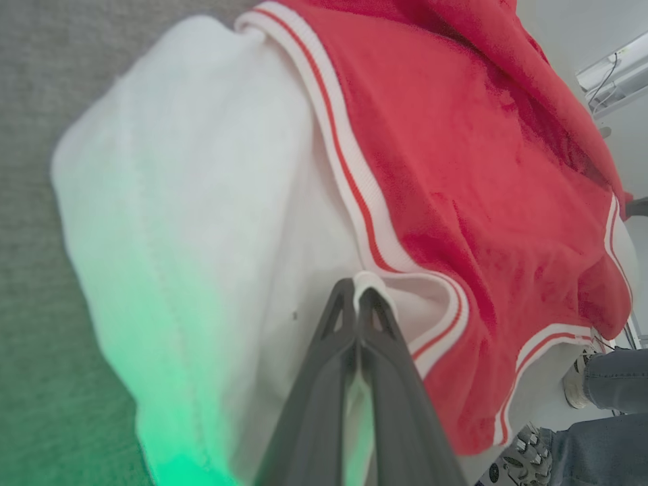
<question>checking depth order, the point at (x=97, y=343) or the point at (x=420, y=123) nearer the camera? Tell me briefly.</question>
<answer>The point at (x=97, y=343) is closer.</answer>
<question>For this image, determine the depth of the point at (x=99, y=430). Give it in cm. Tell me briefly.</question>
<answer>It's roughly 7.8 cm from the lens.</answer>
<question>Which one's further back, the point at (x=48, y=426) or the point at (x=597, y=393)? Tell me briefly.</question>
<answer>The point at (x=597, y=393), it's more distant.</answer>
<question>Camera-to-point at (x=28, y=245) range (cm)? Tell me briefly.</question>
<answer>7.8 cm or so.</answer>
